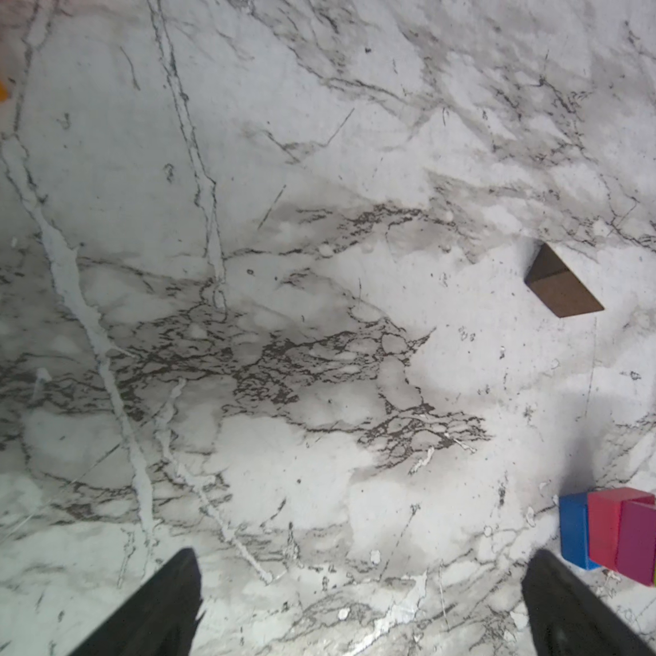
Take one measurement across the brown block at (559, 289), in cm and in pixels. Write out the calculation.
Actual span ≈ 3.4 cm
Opposite edges: (534, 261), (581, 314)
Span in the image = sqrt((581 - 534)^2 + (314 - 261)^2) = 71 px
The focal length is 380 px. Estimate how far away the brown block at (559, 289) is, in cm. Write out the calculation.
Distance from the camera = focal length * actual span / span in the image = 380 * 3.4 / 71 = 18.2 cm
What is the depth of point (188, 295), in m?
0.14
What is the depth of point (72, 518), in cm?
12.7
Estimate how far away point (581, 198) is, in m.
0.22
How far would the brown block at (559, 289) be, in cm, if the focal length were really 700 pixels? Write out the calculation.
Distance from the camera = focal length * actual span / span in the image = 700 * 3.4 / 71 = 33.5 cm
